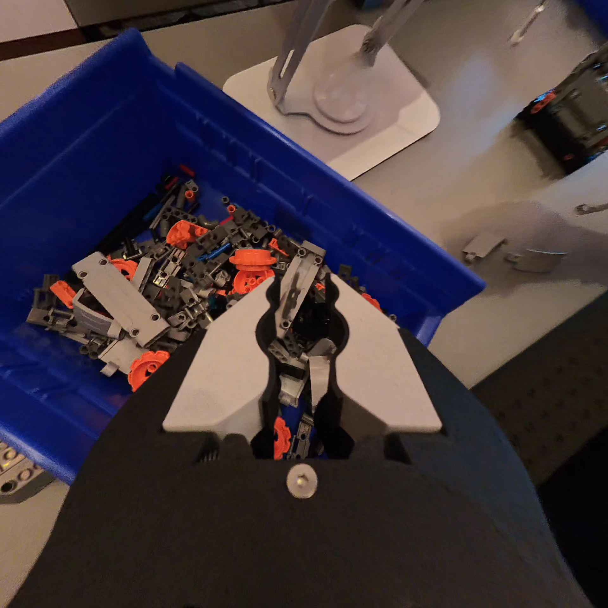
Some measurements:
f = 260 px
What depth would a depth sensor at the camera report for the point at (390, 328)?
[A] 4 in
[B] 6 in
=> A
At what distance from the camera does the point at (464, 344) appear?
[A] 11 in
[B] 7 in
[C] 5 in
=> A
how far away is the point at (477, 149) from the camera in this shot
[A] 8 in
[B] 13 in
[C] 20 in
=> B
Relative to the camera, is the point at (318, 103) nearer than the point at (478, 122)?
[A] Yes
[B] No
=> A
